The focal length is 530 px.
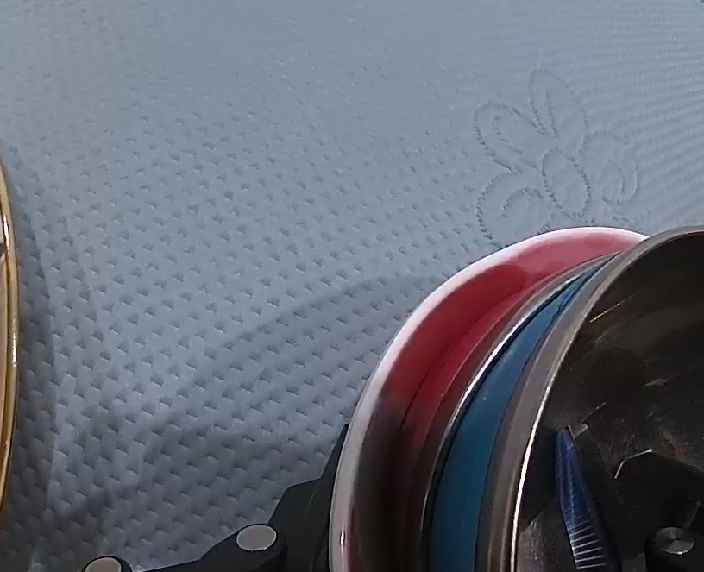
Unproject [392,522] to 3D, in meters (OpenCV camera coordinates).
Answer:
(0.006, 0.044, 0.093)

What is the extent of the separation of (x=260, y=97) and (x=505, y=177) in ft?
0.309

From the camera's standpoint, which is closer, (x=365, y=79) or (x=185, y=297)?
(x=185, y=297)

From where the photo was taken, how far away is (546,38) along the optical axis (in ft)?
0.722

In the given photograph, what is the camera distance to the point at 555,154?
0.660 feet

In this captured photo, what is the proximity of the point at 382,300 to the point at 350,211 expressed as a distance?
31 mm

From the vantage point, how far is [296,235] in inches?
6.49

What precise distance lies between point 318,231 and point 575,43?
6.54 inches

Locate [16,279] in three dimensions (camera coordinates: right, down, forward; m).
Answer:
(-0.084, -0.002, 0.113)

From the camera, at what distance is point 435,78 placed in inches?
7.69

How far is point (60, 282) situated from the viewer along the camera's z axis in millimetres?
142

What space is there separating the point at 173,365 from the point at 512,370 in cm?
9.9

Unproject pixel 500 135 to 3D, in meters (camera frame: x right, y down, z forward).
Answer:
(0.056, -0.059, 0.196)

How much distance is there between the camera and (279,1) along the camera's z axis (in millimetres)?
188

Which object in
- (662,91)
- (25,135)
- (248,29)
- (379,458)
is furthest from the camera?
(662,91)

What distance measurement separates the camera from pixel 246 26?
18.1cm

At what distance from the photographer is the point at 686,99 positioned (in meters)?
0.241

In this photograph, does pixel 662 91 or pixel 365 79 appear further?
pixel 662 91

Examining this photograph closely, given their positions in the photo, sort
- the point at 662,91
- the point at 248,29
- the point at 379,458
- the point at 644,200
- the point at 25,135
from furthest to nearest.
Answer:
the point at 662,91, the point at 644,200, the point at 248,29, the point at 25,135, the point at 379,458

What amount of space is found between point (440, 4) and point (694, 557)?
0.729 ft

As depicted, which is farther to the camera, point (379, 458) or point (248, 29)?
point (248, 29)

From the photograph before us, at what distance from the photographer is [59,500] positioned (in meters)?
0.126

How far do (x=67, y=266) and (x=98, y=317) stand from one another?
19mm
